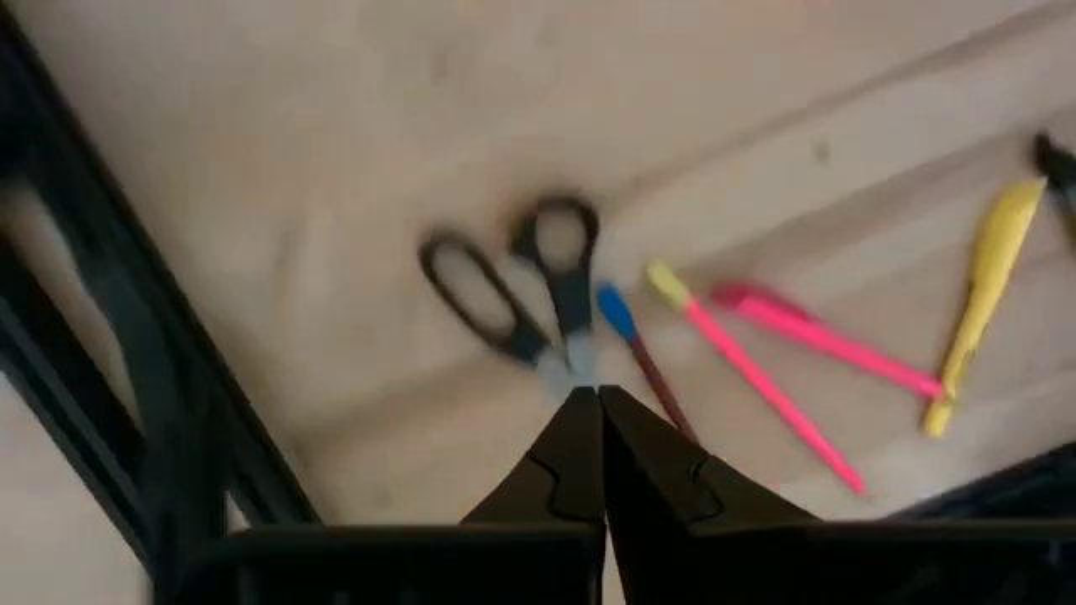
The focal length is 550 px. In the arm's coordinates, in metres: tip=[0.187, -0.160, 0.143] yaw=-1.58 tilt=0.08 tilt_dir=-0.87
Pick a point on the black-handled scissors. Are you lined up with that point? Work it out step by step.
Black-handled scissors: pixel (572, 303)
Going straight down, the gripper lands at: (545, 256)
Offset right in the picture ≈ 0.013 m
Offset up in the picture ≈ -0.023 m
Picture right, in the arm's axes = (cos(yaw), sin(yaw)) = (cos(-1.58), sin(-1.58)) = (-0.009, -1.000)
Picture up, in the arm's axes = (-sin(yaw), cos(yaw)) = (1.000, -0.009)
Move = offset right × picture right + offset up × picture up = 0.013 × (-0.009, -1.000) + (-0.023) × (1.000, -0.009) = (-0.023, -0.013) m
Goal = tip + move = (0.187, -0.160) + (-0.023, -0.013) = (0.164, -0.173) m
Length of the move = √((-0.023)² + (-0.013)²) = 0.026 m
Lined up (within 0.02 m)? 0.026 ≥ 0.02, so no
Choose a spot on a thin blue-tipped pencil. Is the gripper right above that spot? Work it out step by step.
Thin blue-tipped pencil: pixel (636, 347)
Going straight down, the gripper lands at: (545, 256)
Offset right in the picture ≈ 0.044 m
Offset up in the picture ≈ -0.045 m
Picture right, in the arm's axes = (cos(yaw), sin(yaw)) = (cos(-1.58), sin(-1.58)) = (-0.009, -1.000)
Picture up, in the arm's axes = (-sin(yaw), cos(yaw)) = (1.000, -0.009)
Move = offset right × picture right + offset up × picture up = 0.044 × (-0.009, -1.000) + (-0.045) × (1.000, -0.009) = (-0.045, -0.044) m
Goal = tip + move = (0.187, -0.160) + (-0.045, -0.044) = (0.142, -0.204) m
Length of the move = √((-0.045)² + (-0.044)²) = 0.063 m
Lined up (within 0.02 m)? 0.063 ≥ 0.02, so no
